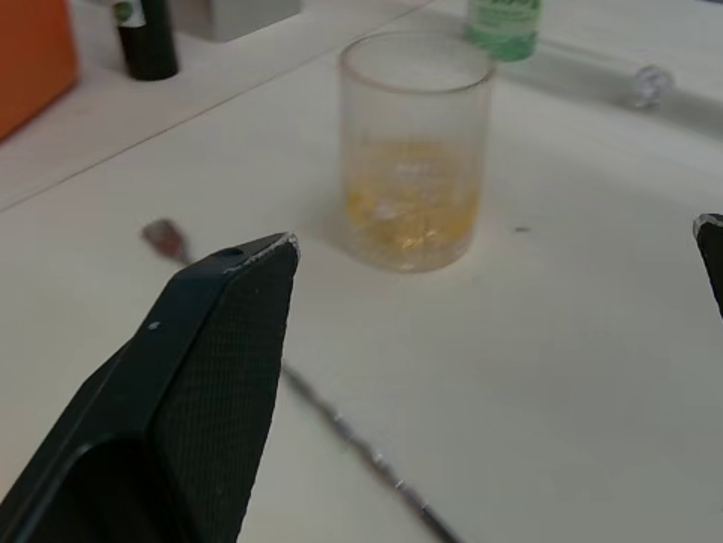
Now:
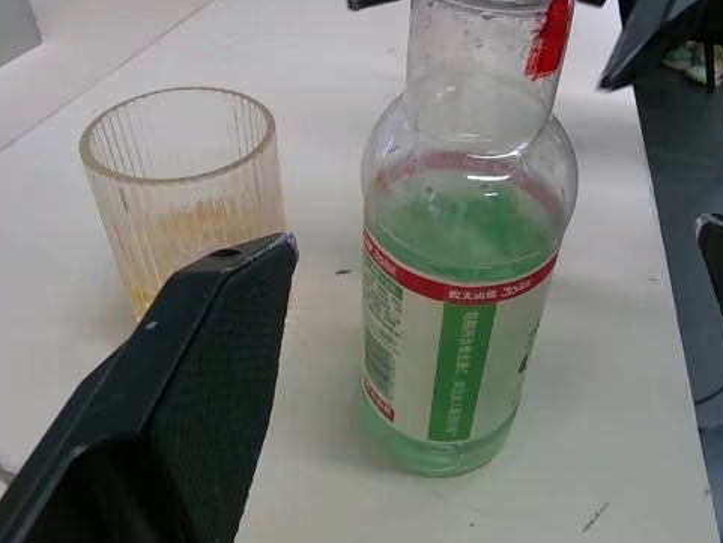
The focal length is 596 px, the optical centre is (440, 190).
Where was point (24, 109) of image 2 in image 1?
[280, 59]
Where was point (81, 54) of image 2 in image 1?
[328, 25]
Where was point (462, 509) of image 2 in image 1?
[598, 454]
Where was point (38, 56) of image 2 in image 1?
[296, 22]
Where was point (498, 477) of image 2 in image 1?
[639, 439]
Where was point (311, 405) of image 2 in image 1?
[473, 329]
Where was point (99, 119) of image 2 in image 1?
[351, 46]
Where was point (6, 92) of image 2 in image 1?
[269, 45]
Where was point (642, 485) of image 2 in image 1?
out of view
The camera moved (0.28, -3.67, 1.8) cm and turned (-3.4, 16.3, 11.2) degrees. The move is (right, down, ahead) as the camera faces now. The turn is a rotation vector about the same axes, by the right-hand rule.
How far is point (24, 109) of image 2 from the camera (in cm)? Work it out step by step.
Match in image 1: (280, 59)
Lens distortion: small
Corrected for the turn = (280, 59) rotated by (3.4, -16.3, -11.2) degrees = (43, 58)
Disparity in y = 58 - 109 = -51 px
Pixels from centre = 58 - 190 = -132 px
Depth = (focal length · move down - pixels from centre · move ahead) / disparity = (596 · (-3.67) - (-132) · 1.8) / (-51) = (-2187.32 - (-237.6)) / (-51) = -1949.72 / (-51) = 38.2 cm
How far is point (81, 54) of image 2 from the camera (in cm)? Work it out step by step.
Match in image 1: (328, 25)
Lens distortion: small
Corrected for the turn = (328, 25) rotated by (3.4, -16.3, -11.2) degrees = (94, 12)
Disparity in y = 12 - 54 = -42 px
Pixels from centre = 12 - 190 = -178 px
Depth = (focal length · move down - pixels from centre · move ahead) / disparity = (596 · (-3.67) - (-178) · 1.8) / (-42) = (-2187.32 - (-320.4)) / (-42) = -1866.92 / (-42) = 44.5 cm
